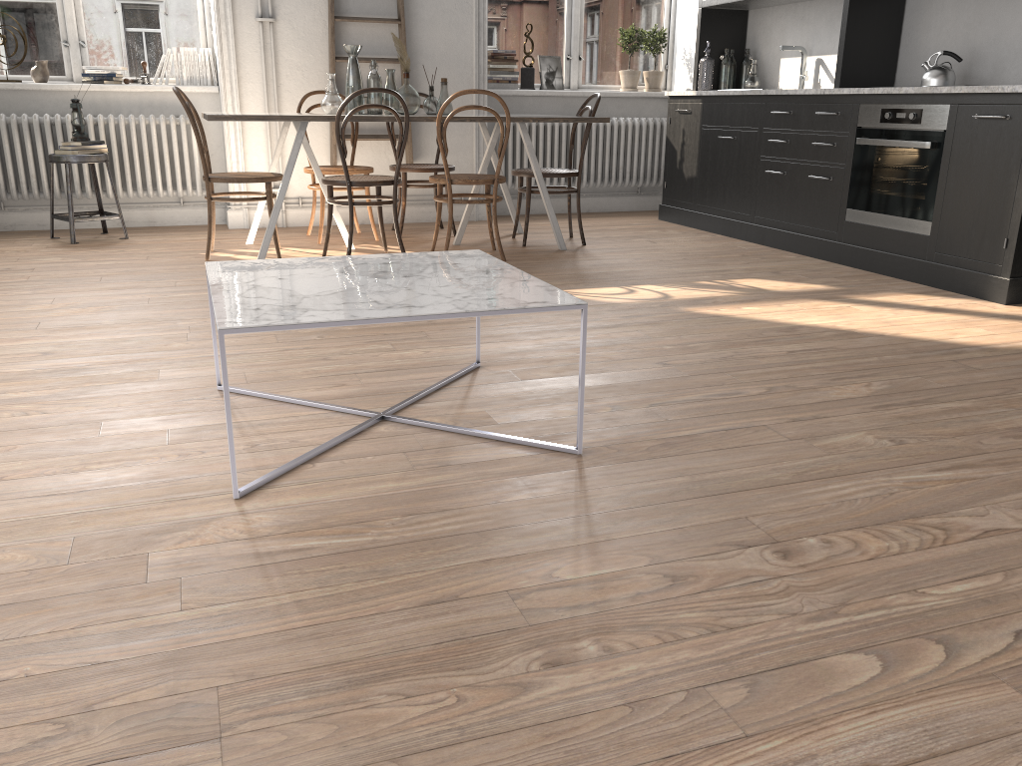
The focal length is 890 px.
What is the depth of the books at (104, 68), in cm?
591.6
